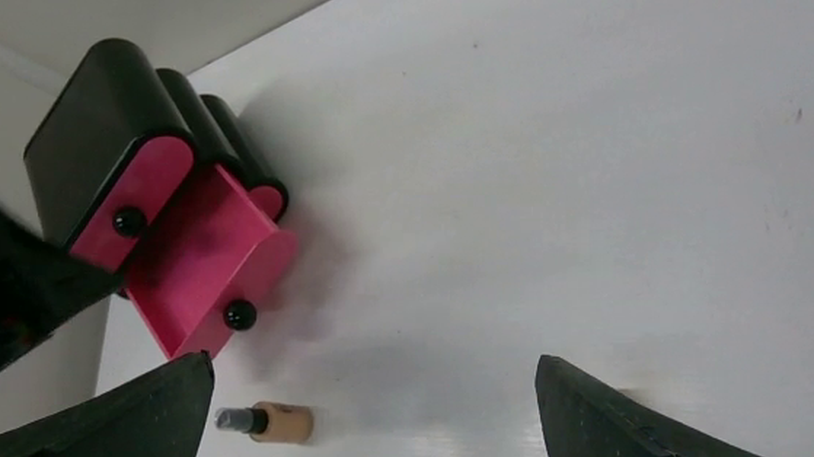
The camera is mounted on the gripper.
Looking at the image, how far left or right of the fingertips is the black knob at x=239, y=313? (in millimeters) left: 135 millimeters
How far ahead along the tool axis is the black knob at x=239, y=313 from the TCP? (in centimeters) about 23.9 centimeters
